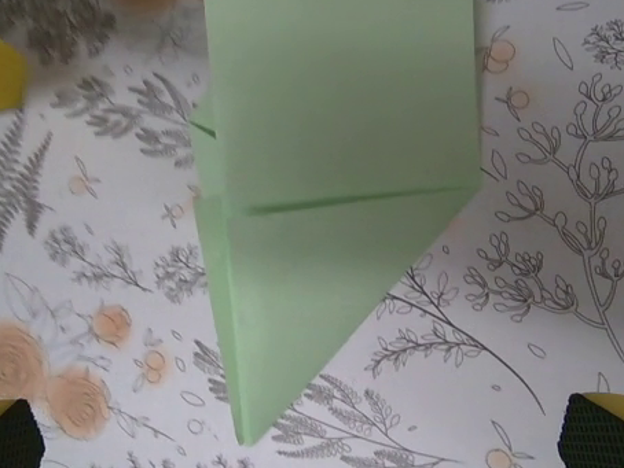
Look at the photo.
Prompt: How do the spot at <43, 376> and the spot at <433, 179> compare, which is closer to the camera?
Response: The spot at <433, 179>

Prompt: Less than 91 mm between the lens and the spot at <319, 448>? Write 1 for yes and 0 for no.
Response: 0

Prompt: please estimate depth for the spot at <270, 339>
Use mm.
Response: 204 mm

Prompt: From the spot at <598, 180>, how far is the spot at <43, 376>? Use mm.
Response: 244 mm

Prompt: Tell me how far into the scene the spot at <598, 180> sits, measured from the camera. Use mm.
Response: 195 mm

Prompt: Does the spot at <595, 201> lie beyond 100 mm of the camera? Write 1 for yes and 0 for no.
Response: 1

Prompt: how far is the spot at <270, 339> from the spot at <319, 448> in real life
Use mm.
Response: 48 mm

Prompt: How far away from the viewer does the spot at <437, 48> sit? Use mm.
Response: 201 mm

